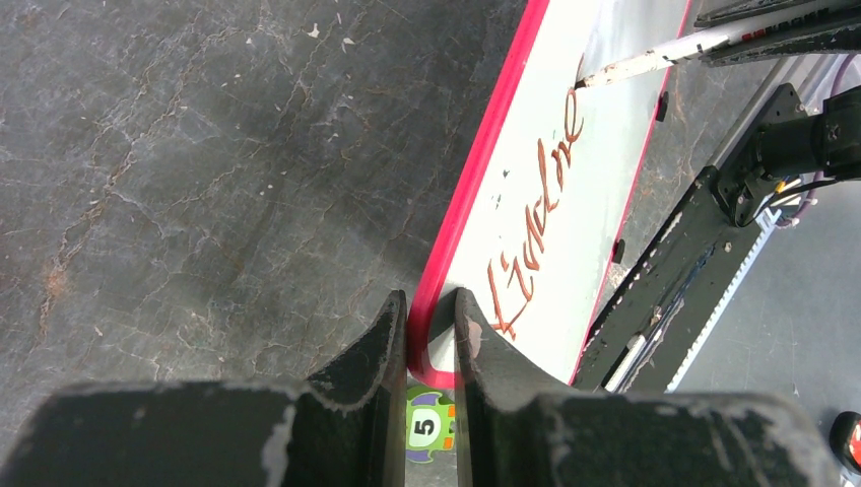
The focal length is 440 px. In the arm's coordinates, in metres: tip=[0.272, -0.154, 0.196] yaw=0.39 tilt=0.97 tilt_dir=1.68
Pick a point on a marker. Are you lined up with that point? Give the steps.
Marker: pixel (739, 30)
Spot straight below the gripper: (339, 278)
Gap right in the image ~ 0.116 m
Gap up in the image ~ 0.101 m
Image right, in the arm's axes = (cos(yaw), sin(yaw)) = (cos(0.39), sin(0.39)) = (0.925, 0.380)
Image up, in the arm's axes = (-sin(yaw), cos(yaw)) = (-0.380, 0.925)
Move = gap right * image right + gap up * image up = 0.116 * (0.925, 0.380) + 0.101 * (-0.380, 0.925) = (0.069, 0.138) m
New position = tip + move = (0.272, -0.154) + (0.069, 0.138) = (0.341, -0.016) m
Length of the move = sqrt(0.069**2 + 0.138**2) = 0.154 m
Lined up (within 0.02 m)? 0.154 >= 0.02, so no
